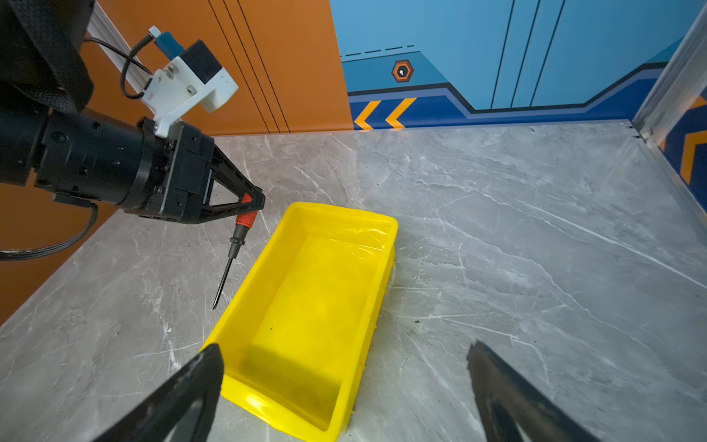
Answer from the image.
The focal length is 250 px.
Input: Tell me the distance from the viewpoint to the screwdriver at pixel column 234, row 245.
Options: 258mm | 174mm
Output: 258mm
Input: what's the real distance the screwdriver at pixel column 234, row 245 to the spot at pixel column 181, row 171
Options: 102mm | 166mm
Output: 102mm
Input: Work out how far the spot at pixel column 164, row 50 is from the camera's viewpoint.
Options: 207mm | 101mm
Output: 207mm
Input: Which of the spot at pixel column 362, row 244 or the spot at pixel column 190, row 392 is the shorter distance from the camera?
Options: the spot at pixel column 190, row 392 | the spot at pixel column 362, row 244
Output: the spot at pixel column 190, row 392
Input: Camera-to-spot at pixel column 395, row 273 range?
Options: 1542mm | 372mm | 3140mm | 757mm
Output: 372mm
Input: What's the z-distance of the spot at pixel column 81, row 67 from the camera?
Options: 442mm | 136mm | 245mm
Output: 136mm
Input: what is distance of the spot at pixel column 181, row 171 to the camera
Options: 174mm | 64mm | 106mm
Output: 174mm
